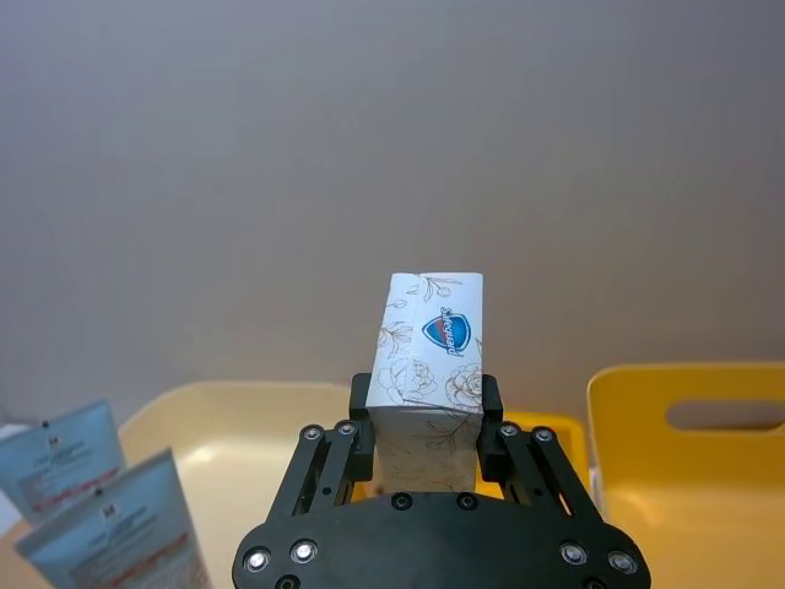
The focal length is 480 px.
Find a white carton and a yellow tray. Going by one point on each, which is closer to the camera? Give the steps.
White carton: at (426, 379), depth ≈ 15.5 cm
Yellow tray: at (696, 496), depth ≈ 37.9 cm
Comparison: 15.5 < 37.9
Answer: white carton
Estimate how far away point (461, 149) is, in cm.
34.7
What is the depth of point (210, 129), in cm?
39.5
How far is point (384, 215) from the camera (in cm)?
38.6
